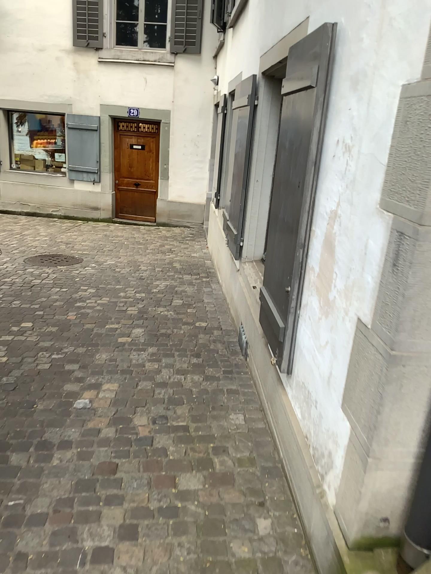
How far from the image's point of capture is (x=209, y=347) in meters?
3.54

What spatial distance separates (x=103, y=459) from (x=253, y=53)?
10.8 feet

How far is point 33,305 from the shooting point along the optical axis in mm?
4328

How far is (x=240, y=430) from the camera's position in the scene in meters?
2.44

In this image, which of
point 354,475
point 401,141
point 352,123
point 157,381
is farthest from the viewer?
point 157,381

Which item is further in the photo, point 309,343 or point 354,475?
point 309,343

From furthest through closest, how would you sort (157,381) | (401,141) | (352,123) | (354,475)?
(157,381), (352,123), (354,475), (401,141)

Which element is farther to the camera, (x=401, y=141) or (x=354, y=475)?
(x=354, y=475)

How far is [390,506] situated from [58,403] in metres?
1.89

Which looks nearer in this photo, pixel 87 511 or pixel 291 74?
pixel 87 511

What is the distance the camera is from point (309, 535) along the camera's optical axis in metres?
1.75

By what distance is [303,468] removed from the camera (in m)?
1.91

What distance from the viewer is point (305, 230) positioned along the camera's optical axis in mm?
2018

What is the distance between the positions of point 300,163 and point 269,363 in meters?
1.14

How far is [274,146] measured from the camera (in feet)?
9.28

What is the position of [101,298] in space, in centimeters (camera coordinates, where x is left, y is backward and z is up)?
(109, -455, -17)

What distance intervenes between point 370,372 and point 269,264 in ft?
3.26

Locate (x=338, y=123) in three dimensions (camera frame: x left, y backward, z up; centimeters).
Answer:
(-45, -173, 57)

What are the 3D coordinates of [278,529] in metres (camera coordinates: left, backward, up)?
(-0.24, -1.79, -0.94)

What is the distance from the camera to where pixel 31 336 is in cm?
363

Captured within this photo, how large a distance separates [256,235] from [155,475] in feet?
6.88

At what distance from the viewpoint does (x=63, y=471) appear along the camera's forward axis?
82.4 inches

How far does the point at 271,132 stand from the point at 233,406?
1.87 metres
